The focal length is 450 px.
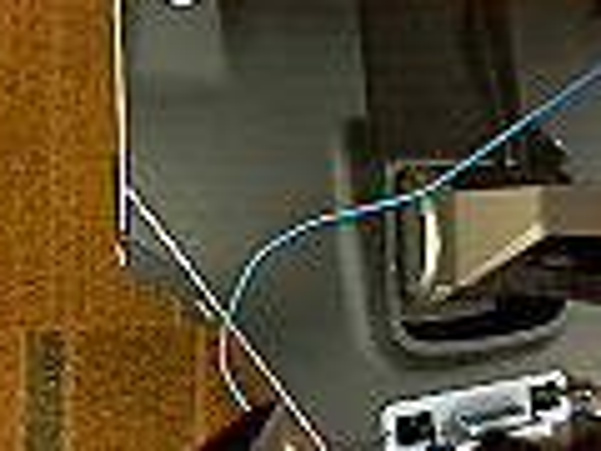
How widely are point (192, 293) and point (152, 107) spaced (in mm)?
169

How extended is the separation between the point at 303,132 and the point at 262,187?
66 millimetres

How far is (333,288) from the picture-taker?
0.416m

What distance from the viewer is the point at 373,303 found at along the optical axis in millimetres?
411

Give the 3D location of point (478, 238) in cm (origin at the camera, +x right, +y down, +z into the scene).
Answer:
(14.4, 1.0, 35.7)

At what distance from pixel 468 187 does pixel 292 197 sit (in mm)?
161

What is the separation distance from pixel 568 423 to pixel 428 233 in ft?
0.828

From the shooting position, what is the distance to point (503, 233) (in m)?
0.344

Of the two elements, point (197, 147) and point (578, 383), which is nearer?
point (197, 147)

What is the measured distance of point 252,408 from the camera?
125mm

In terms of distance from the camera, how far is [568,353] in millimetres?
478

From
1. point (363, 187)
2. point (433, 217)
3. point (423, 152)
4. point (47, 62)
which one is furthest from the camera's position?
point (47, 62)

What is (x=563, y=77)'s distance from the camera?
0.514 meters

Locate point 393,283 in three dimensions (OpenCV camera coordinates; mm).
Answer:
(84, 52, 407)

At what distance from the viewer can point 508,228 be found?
34.1 cm

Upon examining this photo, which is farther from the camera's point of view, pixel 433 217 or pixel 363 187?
pixel 363 187

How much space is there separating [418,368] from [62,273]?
50.3 cm

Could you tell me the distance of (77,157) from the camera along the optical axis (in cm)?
66.4

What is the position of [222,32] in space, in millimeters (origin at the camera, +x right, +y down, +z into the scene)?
(-71, -179, 429)

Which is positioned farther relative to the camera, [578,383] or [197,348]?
[197,348]

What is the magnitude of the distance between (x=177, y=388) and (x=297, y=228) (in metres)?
0.414

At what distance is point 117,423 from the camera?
67.8cm

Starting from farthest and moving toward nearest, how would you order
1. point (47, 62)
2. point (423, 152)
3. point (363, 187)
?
point (47, 62) > point (423, 152) > point (363, 187)
